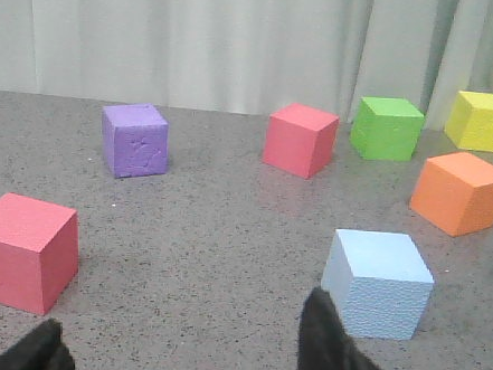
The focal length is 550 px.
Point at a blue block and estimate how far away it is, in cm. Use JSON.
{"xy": [377, 280], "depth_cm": 39.4}
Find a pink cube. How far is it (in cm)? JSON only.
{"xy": [21, 244], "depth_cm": 38.5}
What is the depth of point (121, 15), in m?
0.717
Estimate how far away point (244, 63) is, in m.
0.745
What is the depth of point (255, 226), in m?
0.541
